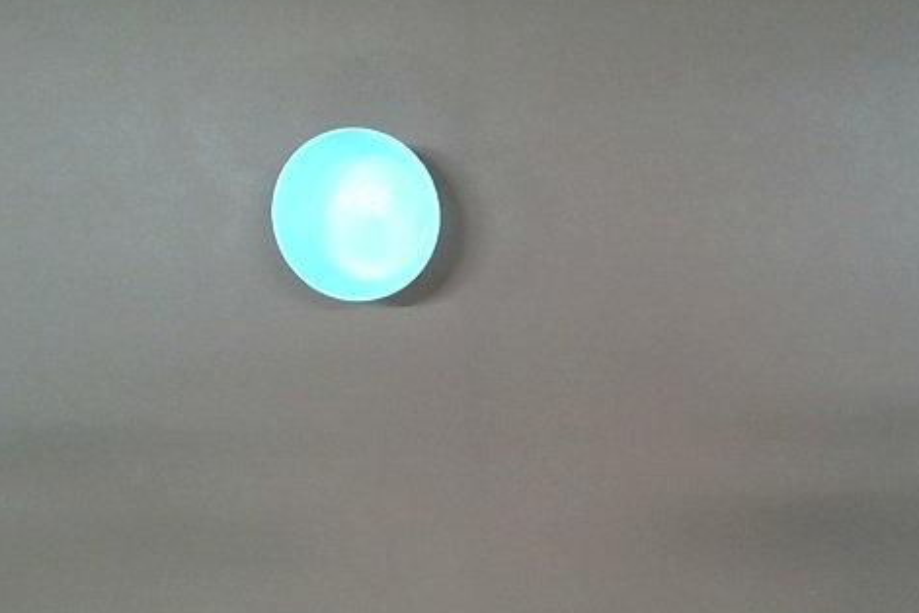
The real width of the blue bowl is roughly 0.122 m.
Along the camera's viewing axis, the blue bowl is 0.564 m out.
